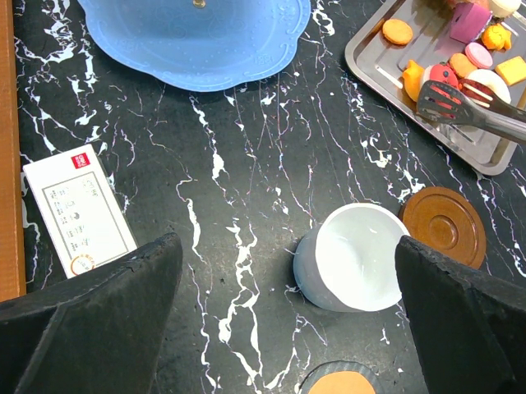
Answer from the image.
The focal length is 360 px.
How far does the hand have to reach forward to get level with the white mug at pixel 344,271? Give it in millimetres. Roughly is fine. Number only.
76
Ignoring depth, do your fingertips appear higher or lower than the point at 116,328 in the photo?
higher
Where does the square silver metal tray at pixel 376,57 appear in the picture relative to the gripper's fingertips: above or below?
above
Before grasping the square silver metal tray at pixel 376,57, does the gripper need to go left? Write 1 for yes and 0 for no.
0
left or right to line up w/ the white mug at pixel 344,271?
right
